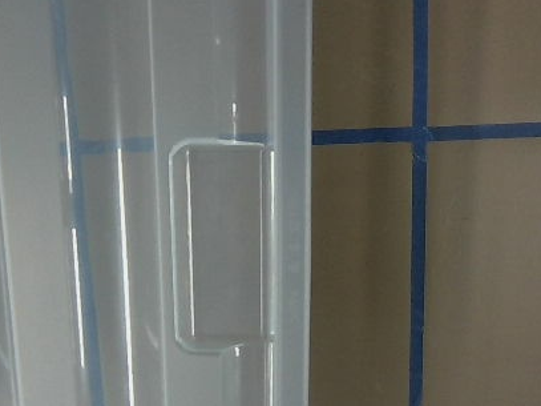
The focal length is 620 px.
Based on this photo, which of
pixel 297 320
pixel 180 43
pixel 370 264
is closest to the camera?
pixel 297 320

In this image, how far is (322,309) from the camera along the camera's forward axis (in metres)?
0.433

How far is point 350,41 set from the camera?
1.328ft

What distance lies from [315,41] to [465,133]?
4.64 inches

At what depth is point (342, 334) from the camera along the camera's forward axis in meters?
0.436

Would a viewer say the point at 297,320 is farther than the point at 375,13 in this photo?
No

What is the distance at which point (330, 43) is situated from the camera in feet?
1.327

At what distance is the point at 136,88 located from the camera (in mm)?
406

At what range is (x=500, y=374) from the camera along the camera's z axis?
444 mm

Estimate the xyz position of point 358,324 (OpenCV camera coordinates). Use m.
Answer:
(0.062, 0.086, 0.435)

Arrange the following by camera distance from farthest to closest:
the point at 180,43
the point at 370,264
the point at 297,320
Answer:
the point at 370,264
the point at 180,43
the point at 297,320

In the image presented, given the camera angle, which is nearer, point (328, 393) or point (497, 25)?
point (497, 25)

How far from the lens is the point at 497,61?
0.409m

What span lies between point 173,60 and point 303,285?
0.221 meters

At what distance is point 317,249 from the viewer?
426 mm

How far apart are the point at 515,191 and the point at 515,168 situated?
0.016 metres

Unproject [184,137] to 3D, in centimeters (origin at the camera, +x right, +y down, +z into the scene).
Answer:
(-5.7, -4.3, 41.2)

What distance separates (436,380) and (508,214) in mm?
129

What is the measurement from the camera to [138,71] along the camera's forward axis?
40.4 centimetres

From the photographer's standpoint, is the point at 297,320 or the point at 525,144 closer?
the point at 297,320

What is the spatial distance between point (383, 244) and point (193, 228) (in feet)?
0.431

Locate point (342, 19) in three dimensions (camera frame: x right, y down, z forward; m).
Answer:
(0.046, -0.118, 0.402)

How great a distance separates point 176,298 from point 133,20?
7.37 inches
